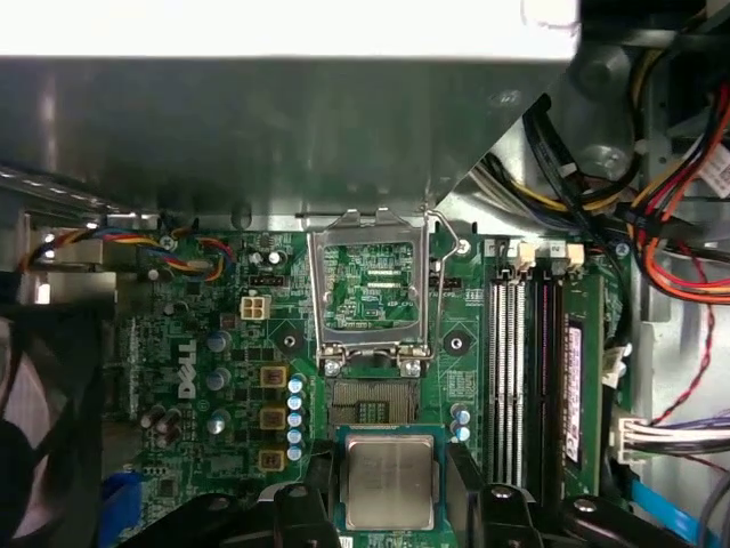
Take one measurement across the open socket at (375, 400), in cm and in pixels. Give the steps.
Physical size ≈ 4.0 cm
Opposite edges: (329, 402), (418, 400)
Apparent size = √((418 − 329)² + (402 − 400)²) = 89 px
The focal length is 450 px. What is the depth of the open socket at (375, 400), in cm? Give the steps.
Distance from the camera = focal length × physical size ÷ apparent size = 450 × 4.0 ÷ 89 = 20.2 cm
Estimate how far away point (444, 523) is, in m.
0.151
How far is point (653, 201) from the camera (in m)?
0.167
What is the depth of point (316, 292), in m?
0.200
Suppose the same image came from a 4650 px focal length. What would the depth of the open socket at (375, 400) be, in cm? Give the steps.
Distance from the camera = focal length × physical size ÷ apparent size = 4650 × 4.0 ÷ 89 = 209.0 cm
